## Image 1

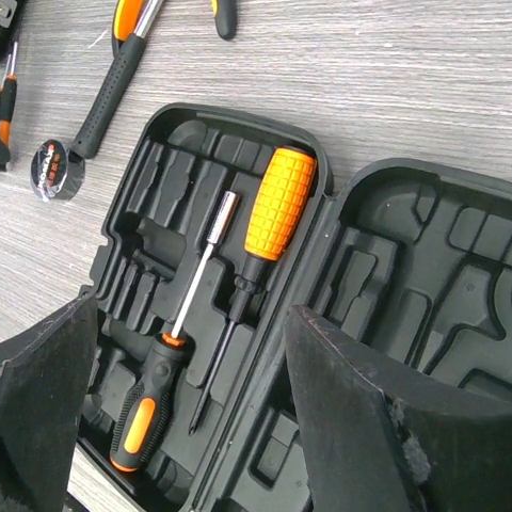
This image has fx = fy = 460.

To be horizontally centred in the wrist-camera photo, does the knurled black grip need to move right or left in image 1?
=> Right
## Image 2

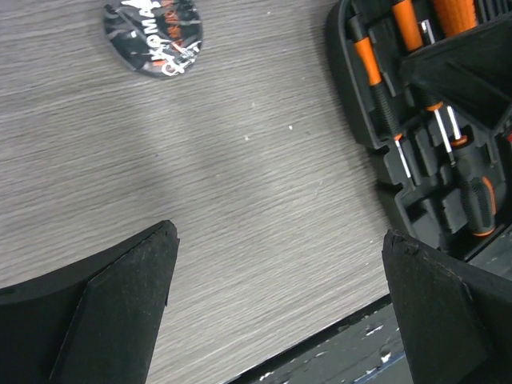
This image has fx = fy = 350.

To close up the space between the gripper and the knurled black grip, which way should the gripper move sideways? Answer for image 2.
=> Right
